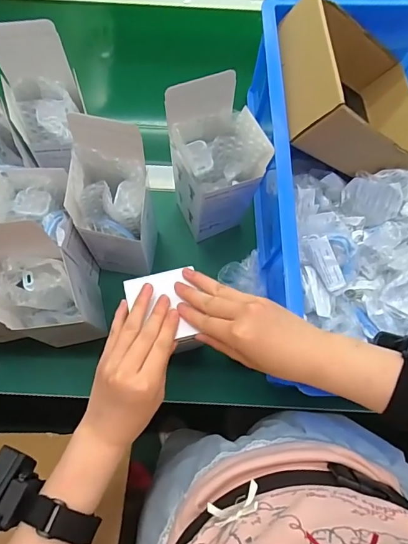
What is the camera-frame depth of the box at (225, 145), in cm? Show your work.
Edge pixels: (192, 79), (234, 226)
Actual size across the line of sight ≈ 17.9 cm
Apparent size = √((234 − 192)² + (226 − 79)²) = 153 px
Focal length ≈ 410 px
Depth = focal length × actual size / apparent size = 410 × 17.9 / 153 = 48.0 cm
